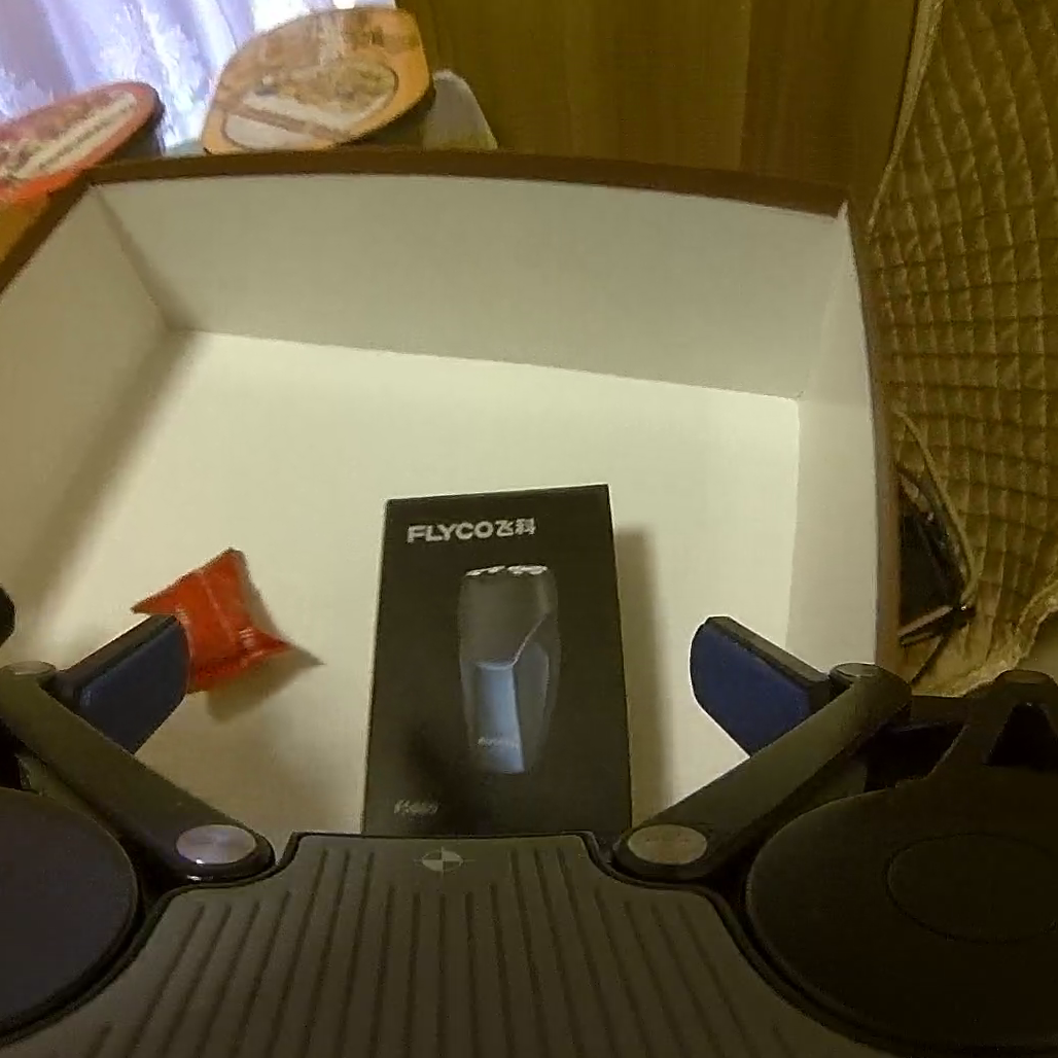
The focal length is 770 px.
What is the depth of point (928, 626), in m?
0.521
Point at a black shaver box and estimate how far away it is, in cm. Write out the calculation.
Location: (496, 713)
Opposite edges: (375, 656), (622, 664)
Span in the image = √((622 − 375)² + (664 − 656)²) = 247 px
True span ≈ 7.6 cm
Distance = focal length × true span ÷ span in the image = 770 × 7.6 ÷ 247 = 23.7 cm
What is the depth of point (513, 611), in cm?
23.6
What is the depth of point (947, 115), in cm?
49.3
